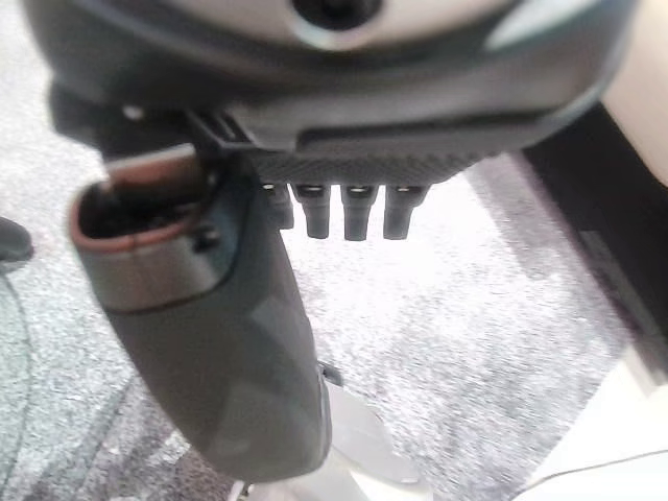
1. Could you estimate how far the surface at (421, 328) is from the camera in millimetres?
545
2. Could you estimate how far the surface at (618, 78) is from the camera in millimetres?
425
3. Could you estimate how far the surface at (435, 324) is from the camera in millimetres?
552
